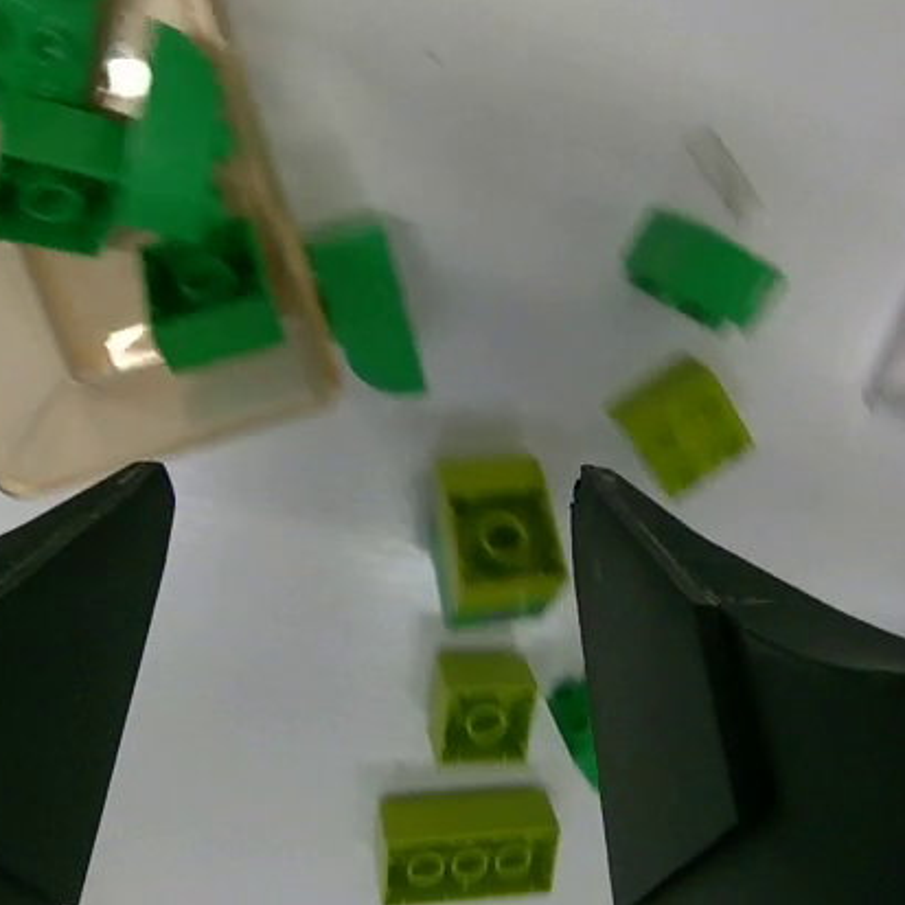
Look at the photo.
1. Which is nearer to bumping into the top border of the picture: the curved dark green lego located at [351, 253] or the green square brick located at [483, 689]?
the curved dark green lego
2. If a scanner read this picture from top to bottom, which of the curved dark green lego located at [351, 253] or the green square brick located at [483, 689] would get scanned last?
the green square brick
